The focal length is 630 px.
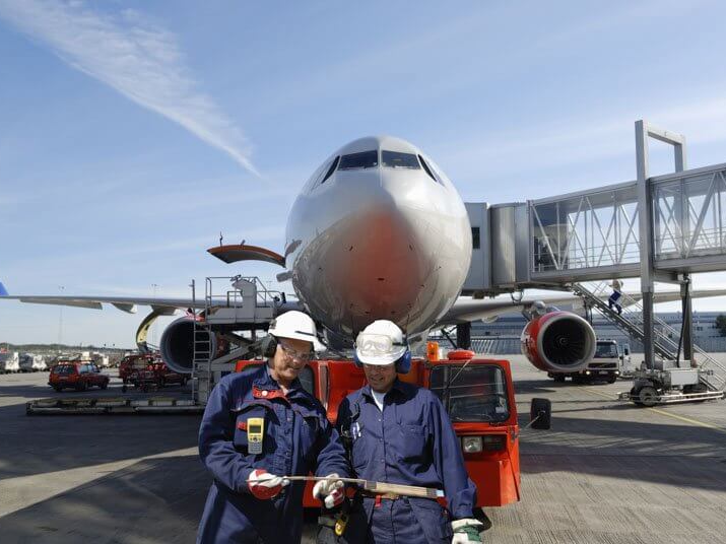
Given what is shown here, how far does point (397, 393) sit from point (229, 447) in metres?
0.77

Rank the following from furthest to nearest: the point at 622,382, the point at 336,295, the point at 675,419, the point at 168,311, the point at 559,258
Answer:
the point at 622,382, the point at 168,311, the point at 559,258, the point at 675,419, the point at 336,295

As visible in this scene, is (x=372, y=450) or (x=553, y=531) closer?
(x=372, y=450)

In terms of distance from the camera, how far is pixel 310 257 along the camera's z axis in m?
6.14

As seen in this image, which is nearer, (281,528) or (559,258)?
(281,528)

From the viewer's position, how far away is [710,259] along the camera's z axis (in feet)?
40.8

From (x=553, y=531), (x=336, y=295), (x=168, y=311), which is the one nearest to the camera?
(x=553, y=531)

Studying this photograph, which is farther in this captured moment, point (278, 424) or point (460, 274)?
point (460, 274)

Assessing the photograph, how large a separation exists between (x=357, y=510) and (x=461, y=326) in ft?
48.2

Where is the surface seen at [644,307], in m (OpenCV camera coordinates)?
(6.05, 0.75, 13.66)

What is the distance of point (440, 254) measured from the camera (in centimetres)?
574

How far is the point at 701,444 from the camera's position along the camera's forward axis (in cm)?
895

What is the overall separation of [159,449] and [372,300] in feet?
16.1

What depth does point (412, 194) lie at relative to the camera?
221 inches

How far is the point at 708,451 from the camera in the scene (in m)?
8.38

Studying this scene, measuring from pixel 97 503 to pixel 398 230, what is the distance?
3647mm

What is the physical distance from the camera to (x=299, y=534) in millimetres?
2771

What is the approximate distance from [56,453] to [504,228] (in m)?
11.2

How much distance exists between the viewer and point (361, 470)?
2.79 m

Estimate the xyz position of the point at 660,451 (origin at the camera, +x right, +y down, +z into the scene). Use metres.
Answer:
(3.94, 2.37, 8.41)

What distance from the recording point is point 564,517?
5.20m

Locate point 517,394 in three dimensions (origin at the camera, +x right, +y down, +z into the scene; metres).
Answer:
(4.15, 3.29, 17.08)

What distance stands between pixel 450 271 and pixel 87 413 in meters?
10.6
